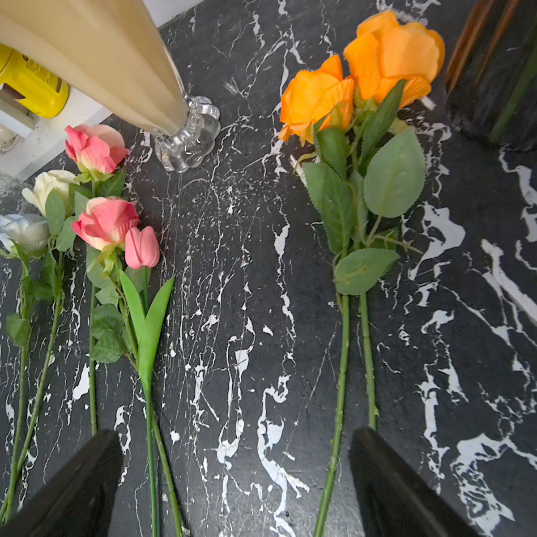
What about the orange rose stem at (343, 297), within 8 centimeters of the jaw tips? (yes/no) No
